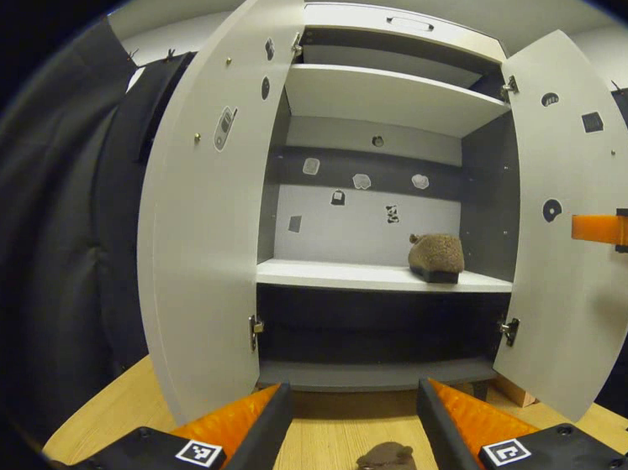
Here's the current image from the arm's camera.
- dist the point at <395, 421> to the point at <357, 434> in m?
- Looks like 0.096m.
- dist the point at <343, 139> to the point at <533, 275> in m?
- Looks like 0.601m.
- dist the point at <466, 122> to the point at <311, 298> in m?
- Looks like 0.688m.
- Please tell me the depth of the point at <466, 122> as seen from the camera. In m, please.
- Close to 0.573m.
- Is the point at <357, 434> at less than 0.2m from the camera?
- no
